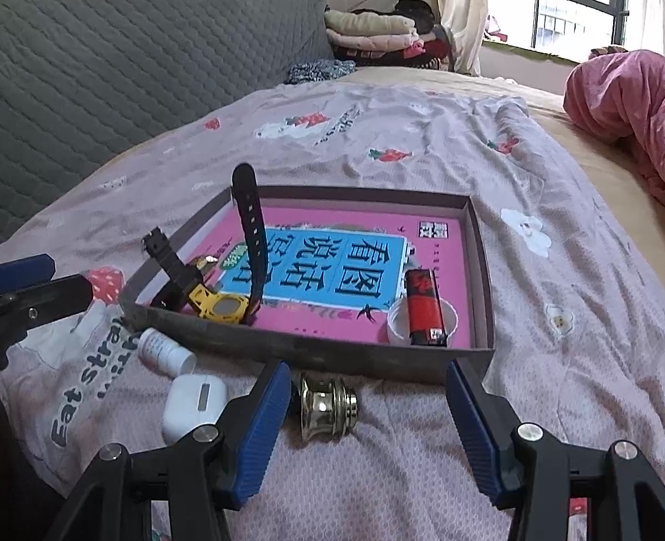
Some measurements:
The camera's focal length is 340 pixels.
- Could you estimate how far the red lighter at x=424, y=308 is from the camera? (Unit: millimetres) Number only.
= 224
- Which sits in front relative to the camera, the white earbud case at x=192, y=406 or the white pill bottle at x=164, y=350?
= white earbud case
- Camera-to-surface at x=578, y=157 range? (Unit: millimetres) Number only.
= 577
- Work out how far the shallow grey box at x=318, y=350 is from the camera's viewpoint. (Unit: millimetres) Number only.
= 218
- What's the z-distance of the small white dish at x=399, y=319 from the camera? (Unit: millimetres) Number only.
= 241
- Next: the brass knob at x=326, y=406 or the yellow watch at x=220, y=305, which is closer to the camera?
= brass knob
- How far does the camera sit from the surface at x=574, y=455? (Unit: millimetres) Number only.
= 58
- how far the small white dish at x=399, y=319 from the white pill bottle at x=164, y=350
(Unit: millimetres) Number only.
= 180
